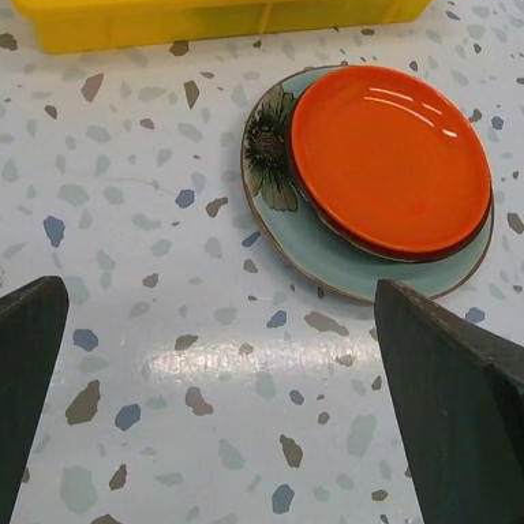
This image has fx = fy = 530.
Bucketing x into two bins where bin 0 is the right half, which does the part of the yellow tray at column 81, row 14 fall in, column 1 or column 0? Column 1.
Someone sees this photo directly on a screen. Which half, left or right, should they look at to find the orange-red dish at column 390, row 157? Right.
